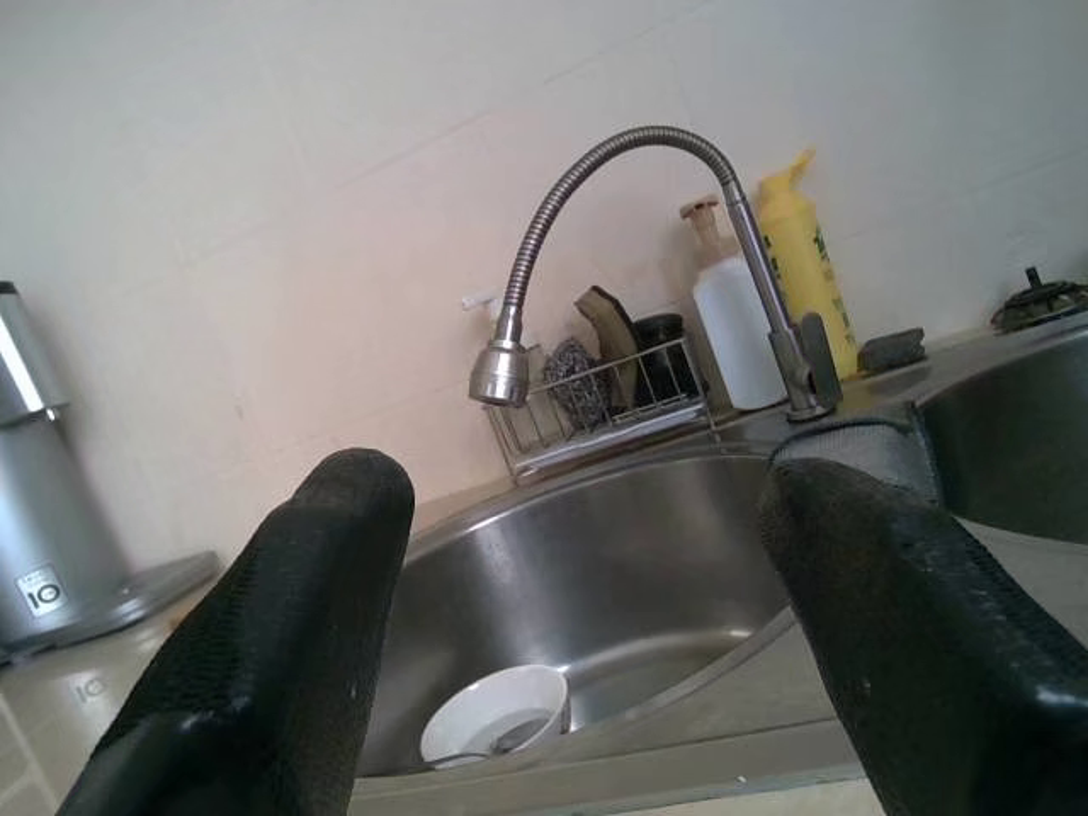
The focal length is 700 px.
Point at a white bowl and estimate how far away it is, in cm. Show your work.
Location: (495, 716)
Endpoints: (422, 735), (569, 694)
Size in pixels = √((569 - 422)² + (735 - 694)²) = 153 px
Real size ≈ 11.7 cm
Depth = focal length · real size / size in pixels = 700 · 11.7 / 153 = 53.5 cm
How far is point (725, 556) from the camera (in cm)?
53.7
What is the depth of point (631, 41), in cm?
61.0
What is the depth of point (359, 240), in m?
0.712
